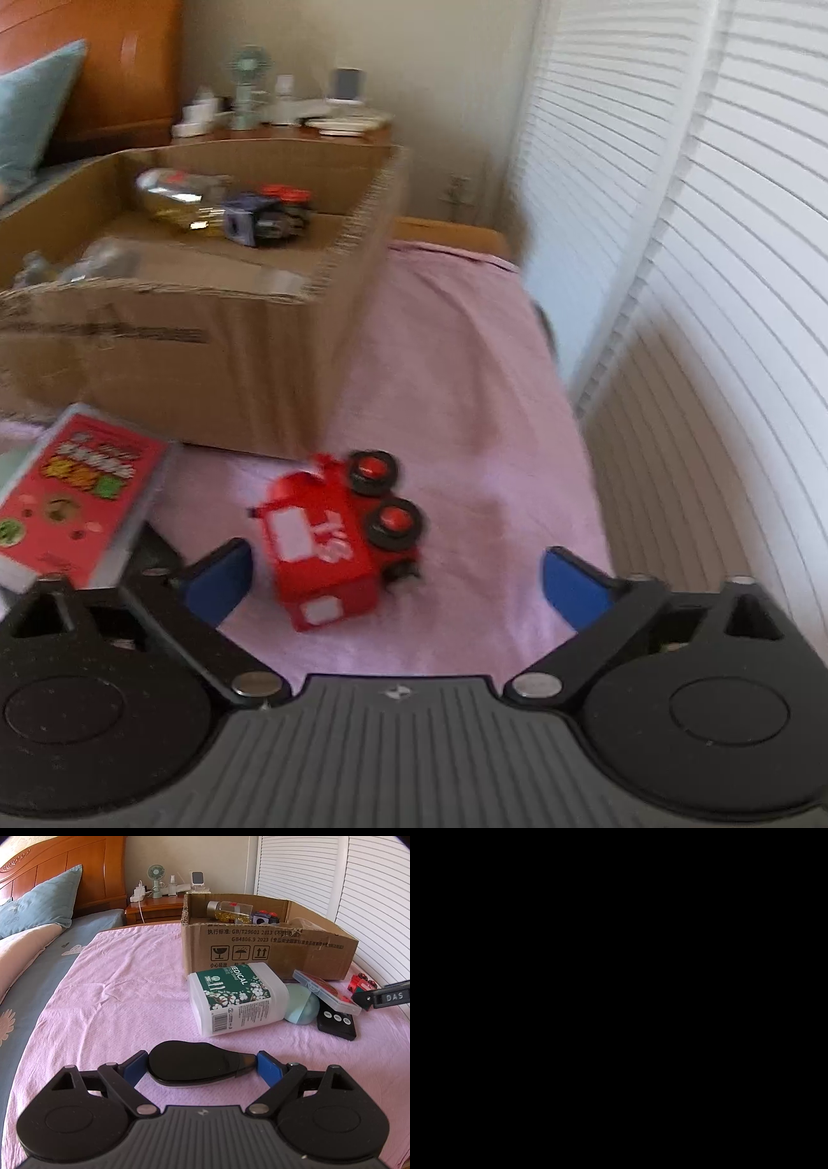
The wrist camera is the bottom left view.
Range to the mint round case at (302, 1005)? -> Approx. 0.174 metres
In this image, is the red card at (325, 992) over 0.089 metres away from the camera? Write 1 for yes and 0 for no. -> 1
Let me know the depth of the point at (195, 893). -> Approx. 0.354 metres
Compared to the cube toy at (263, 918), how much farther from the lens is the wooden nightstand at (153, 905)? -> Approx. 0.446 metres
Find the depth of the black remote at (335, 1021). -> Approx. 0.172 metres
Give me the range from the camera to the point at (263, 1034). -> Approx. 0.174 metres
